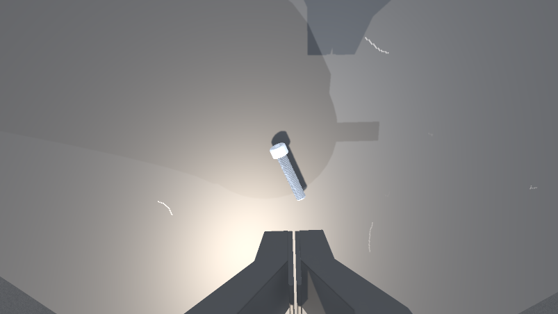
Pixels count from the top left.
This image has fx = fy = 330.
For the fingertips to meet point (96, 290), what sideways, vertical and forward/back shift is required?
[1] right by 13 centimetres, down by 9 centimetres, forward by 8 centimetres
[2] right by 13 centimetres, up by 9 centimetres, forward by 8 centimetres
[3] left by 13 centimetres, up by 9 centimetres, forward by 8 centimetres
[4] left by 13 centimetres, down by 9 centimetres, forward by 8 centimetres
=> 4
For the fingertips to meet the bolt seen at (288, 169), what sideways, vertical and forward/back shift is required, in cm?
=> left by 0 centimetres, up by 0 centimetres, forward by 7 centimetres
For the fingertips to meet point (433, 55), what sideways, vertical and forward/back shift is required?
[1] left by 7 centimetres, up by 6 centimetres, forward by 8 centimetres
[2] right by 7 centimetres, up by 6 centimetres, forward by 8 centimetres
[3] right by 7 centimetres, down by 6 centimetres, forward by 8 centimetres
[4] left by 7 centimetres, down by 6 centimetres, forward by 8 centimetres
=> 2
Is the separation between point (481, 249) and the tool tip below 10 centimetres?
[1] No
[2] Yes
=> 1
